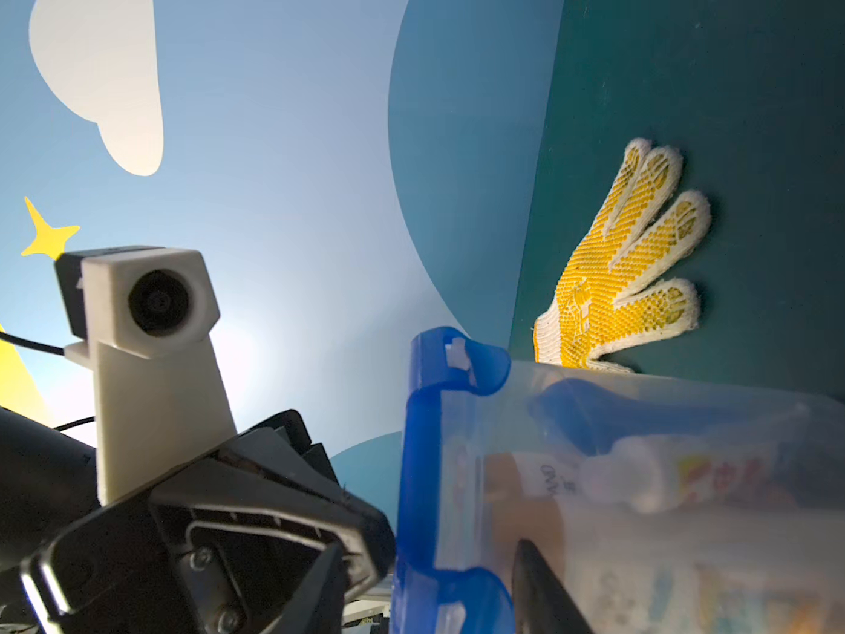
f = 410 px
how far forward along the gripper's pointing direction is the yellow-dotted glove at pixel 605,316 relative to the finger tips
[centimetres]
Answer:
20.7 centimetres
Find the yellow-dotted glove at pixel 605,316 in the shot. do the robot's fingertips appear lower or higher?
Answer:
lower
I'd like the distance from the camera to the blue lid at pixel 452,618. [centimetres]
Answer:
8.7 centimetres
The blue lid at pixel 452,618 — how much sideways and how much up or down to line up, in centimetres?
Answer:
0.7 centimetres right; 0.1 centimetres down
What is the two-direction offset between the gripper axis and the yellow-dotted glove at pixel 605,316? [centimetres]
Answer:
13.2 centimetres right; 2.8 centimetres down
